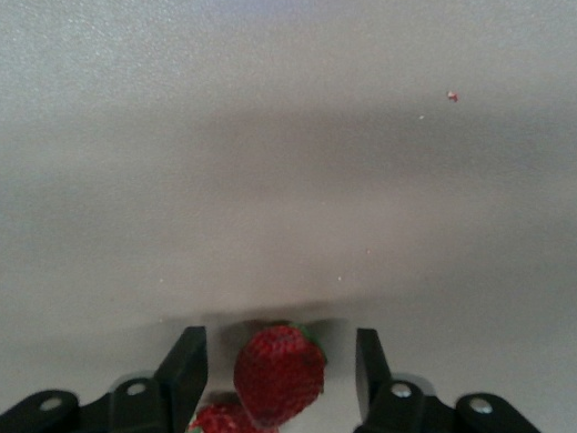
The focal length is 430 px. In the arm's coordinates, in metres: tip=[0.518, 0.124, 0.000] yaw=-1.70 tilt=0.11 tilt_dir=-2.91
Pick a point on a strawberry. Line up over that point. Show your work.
Strawberry: pixel (279, 375)
Where the gripper would land: (284, 350)
Error right in the image ≈ -0.001 m
Error up in the image ≈ 0.003 m
Image right, in the arm's axes = (cos(yaw), sin(yaw)) = (cos(-1.70), sin(-1.70)) = (-0.129, -0.992)
Image up, in the arm's axes = (-sin(yaw), cos(yaw)) = (0.992, -0.129)
Move = error right · image right + error up · image up = -0.001 · (-0.129, -0.992) + 0.003 · (0.992, -0.129) = (0.003, 0.001) m
Target = tip + move = (0.518, 0.124) + (0.003, 0.001) = (0.521, 0.125) m
Length of the move = √(0.003² + 0.001²) = 0.003 m
Lined up before moving (within 0.02 m)? 0.003 < 0.02, so yes
